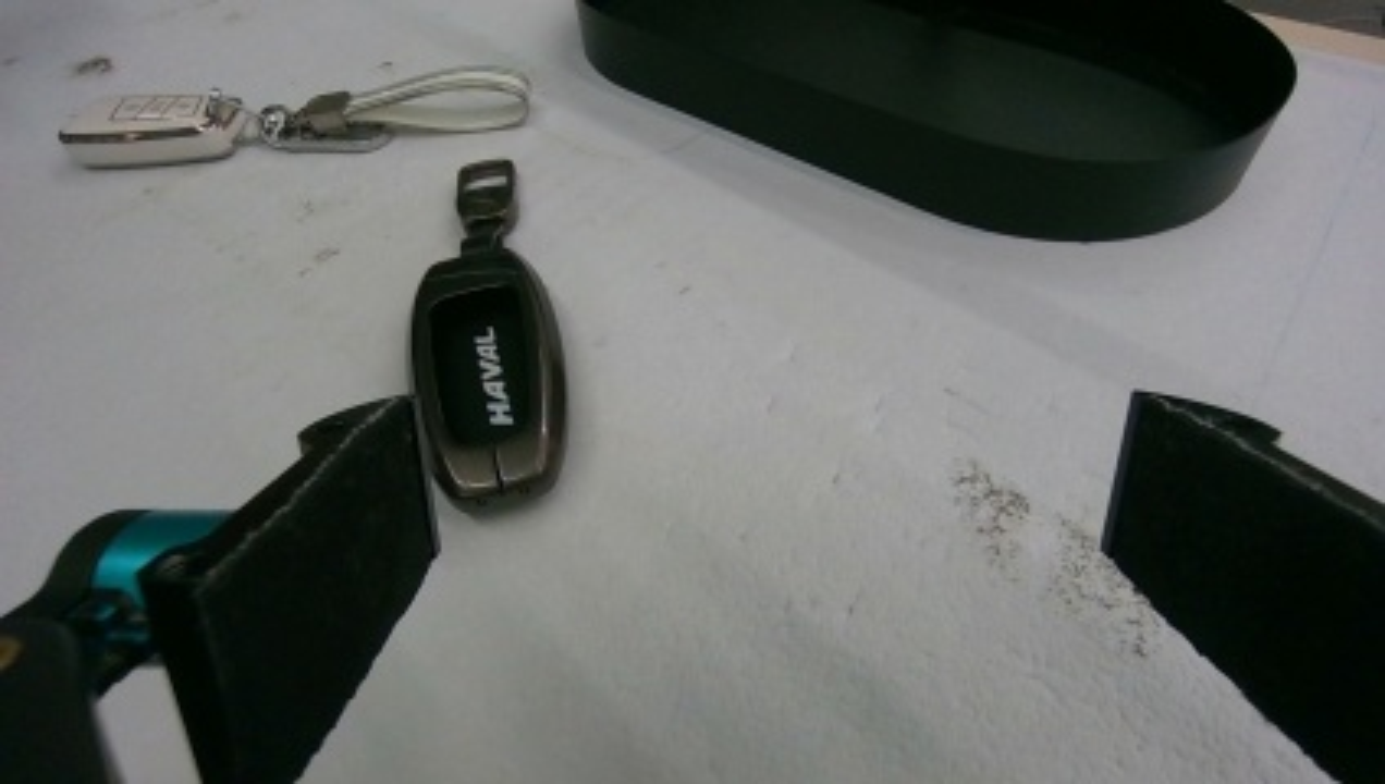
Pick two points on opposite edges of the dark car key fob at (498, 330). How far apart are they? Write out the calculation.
Real span ≈ 3.8 cm
Edge pixels: (413, 349), (553, 319)
Span in pixels = √((553 - 413)² + (349 - 319)²) = 143 px
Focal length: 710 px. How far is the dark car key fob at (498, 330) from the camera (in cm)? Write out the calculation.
Distance = focal length · real span / span in pixels = 710 · 3.8 / 143 = 18.9 cm
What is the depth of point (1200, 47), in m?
0.28
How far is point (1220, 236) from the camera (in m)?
0.23
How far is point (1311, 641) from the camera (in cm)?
6.4
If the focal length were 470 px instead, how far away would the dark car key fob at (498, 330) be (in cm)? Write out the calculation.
Distance = focal length · real span / span in pixels = 470 · 3.8 / 143 = 12.5 cm
